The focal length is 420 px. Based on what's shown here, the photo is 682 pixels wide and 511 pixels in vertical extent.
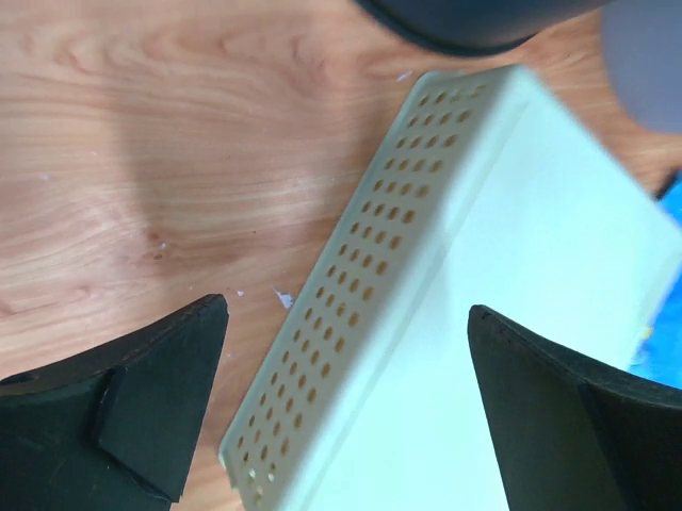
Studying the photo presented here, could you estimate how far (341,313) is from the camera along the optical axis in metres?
0.222

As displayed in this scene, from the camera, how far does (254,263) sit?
0.249 m

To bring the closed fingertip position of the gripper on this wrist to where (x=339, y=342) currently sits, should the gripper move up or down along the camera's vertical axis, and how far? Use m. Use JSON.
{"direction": "down", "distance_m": 0.023}

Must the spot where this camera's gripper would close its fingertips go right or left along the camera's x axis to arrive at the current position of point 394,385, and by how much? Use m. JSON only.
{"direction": "right", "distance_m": 0.024}

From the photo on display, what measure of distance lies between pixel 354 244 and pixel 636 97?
264 mm

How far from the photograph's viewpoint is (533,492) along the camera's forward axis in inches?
3.77

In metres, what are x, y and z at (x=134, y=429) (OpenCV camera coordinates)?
(-0.045, 0.036, 0.088)

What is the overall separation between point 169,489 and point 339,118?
0.209m

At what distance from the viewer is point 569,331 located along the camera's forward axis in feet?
0.797

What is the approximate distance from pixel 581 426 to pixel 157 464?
9.4cm

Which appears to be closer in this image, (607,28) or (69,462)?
(69,462)

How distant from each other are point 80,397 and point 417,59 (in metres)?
0.261

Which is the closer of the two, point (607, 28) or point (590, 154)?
point (590, 154)

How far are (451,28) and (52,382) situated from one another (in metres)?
0.251

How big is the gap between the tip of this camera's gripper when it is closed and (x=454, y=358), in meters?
0.090

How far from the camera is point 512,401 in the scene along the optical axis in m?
0.109

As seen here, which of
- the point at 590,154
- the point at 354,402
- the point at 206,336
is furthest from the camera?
the point at 590,154

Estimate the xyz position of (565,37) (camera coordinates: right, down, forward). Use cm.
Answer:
(16.1, -16.4, 30.4)

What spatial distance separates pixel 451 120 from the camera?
0.219m

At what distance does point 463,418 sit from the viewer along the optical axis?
0.732 feet

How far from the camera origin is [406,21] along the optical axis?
9.48 inches

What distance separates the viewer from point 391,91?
0.261 metres

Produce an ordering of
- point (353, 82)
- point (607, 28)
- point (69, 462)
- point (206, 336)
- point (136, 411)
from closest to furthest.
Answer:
point (69, 462) < point (136, 411) < point (206, 336) < point (353, 82) < point (607, 28)

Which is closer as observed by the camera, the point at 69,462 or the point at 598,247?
the point at 69,462

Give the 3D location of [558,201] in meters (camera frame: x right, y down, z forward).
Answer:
(0.112, -0.031, 0.220)

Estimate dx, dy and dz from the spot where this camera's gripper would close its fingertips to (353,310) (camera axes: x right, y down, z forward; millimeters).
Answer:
(4, 8, 64)

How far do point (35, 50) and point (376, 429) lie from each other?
0.241 meters
